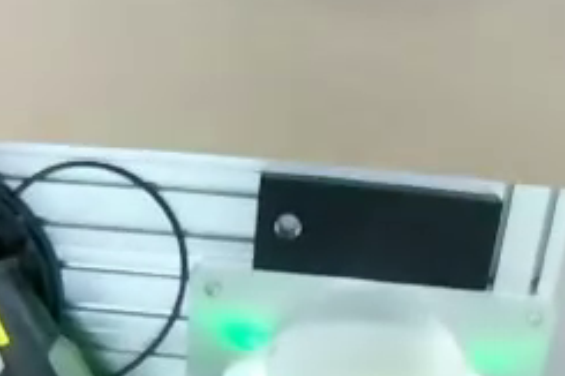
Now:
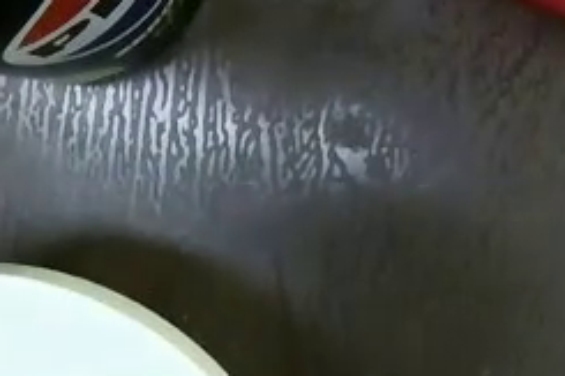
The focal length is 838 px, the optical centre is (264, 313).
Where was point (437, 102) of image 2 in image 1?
out of view
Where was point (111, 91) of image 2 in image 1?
out of view
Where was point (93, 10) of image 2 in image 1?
out of view
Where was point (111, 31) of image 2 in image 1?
out of view
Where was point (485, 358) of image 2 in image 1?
out of view
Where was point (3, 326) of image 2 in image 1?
out of view
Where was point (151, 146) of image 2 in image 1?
out of view
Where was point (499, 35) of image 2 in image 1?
out of view
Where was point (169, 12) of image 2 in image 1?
out of view
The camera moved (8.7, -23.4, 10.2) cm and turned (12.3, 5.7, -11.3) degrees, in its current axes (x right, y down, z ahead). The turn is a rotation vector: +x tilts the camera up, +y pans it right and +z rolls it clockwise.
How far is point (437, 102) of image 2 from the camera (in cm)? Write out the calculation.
Match in image 1: out of view, so can't triangulate
Depth ≈ 17.5 cm
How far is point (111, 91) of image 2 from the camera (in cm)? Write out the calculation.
Match in image 1: out of view, so can't triangulate
Depth ≈ 17.5 cm
